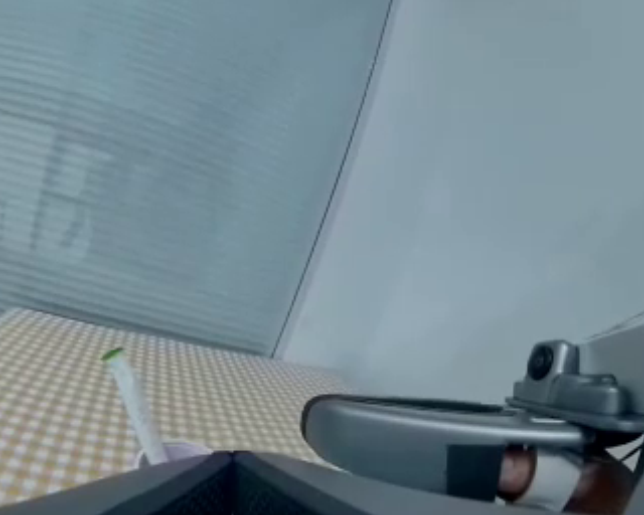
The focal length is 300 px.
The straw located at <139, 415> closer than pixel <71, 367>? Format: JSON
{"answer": true}
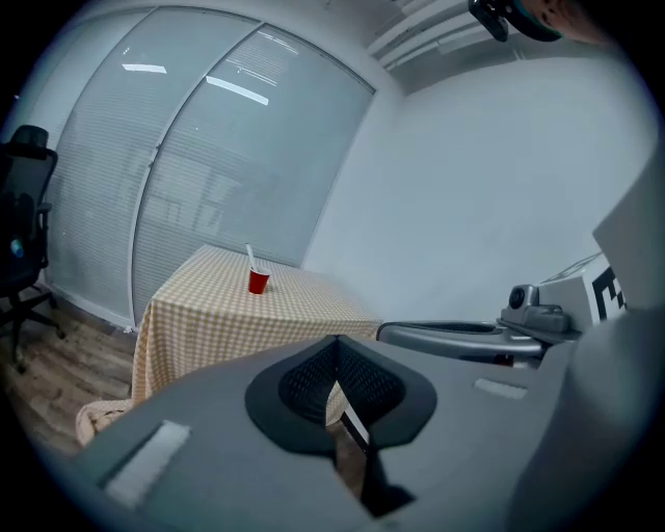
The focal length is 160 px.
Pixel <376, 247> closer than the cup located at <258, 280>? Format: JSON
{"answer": false}
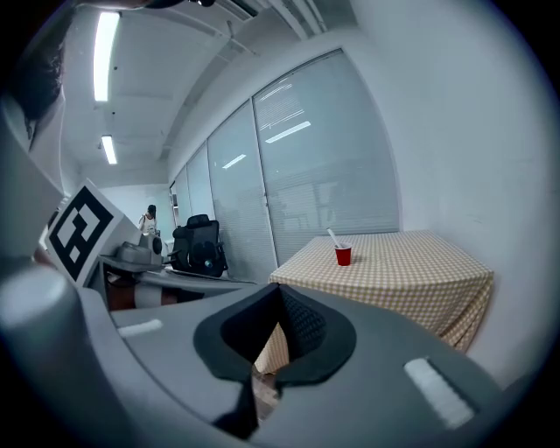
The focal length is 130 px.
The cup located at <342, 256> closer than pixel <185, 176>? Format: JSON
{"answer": true}
